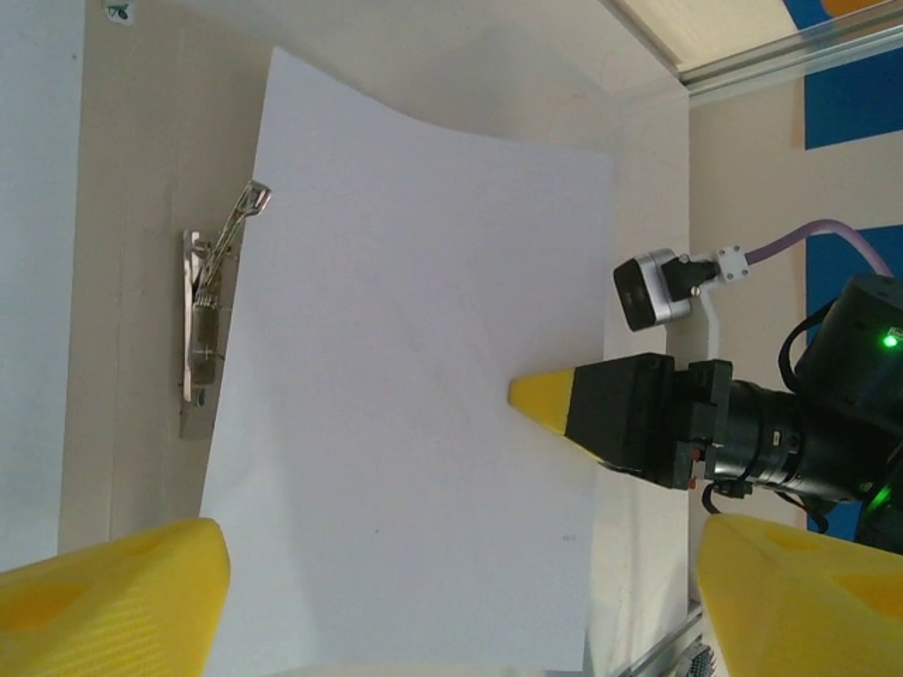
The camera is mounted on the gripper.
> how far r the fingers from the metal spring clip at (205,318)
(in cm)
About 21.2 cm straight-line.
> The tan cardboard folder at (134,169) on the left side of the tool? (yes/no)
Yes.
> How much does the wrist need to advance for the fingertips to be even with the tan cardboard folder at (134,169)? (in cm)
Estimated 18.4 cm.
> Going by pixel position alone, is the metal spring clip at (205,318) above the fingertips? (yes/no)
Yes.
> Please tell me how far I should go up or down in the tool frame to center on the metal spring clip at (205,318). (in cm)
The gripper should go 3.4 cm down.
